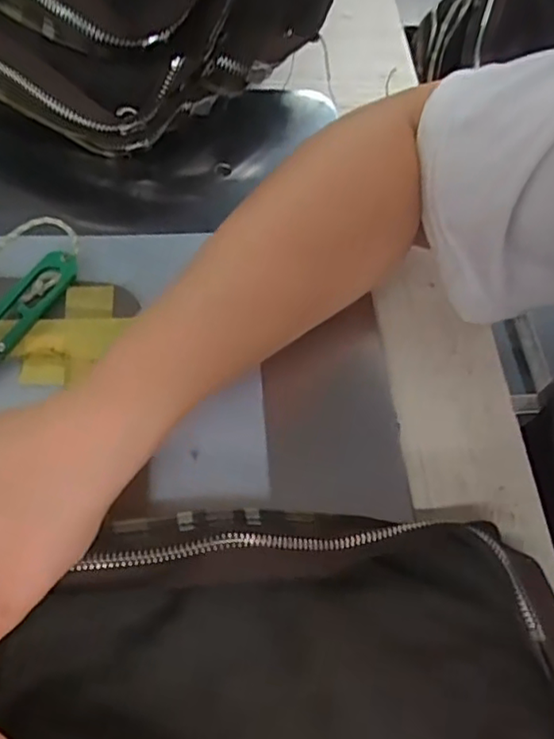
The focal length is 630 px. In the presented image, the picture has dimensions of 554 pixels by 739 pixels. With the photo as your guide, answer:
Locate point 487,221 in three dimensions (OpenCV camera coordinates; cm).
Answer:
(9.5, -6.6, 30.4)

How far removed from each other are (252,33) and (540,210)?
0.187 m

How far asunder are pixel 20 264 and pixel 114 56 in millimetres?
115

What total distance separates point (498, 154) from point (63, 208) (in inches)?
10.51

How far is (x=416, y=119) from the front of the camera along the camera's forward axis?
316mm

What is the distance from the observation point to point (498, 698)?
257mm

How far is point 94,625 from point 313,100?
14.42 inches

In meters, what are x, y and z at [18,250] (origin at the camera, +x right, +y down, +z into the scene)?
(-0.141, -0.064, 0.346)

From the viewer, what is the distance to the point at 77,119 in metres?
0.349

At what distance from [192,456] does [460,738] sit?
6.52 inches

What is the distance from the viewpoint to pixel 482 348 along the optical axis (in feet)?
1.179

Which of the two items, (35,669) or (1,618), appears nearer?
(1,618)

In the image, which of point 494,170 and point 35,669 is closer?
point 35,669

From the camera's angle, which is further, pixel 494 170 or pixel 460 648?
pixel 494 170

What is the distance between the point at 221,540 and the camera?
9.76 inches

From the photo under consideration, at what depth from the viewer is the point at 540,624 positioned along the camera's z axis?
27.0cm

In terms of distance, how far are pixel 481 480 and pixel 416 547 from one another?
0.070m

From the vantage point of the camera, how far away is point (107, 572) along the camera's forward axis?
24.1 centimetres

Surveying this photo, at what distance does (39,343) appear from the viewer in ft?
1.047

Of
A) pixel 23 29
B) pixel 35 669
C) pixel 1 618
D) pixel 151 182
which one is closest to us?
pixel 1 618

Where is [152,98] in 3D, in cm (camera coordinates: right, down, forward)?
(-6.6, -14.0, 34.6)

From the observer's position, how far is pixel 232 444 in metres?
0.306

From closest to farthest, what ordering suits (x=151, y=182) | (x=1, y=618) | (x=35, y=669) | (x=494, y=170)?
(x=1, y=618) < (x=35, y=669) < (x=494, y=170) < (x=151, y=182)
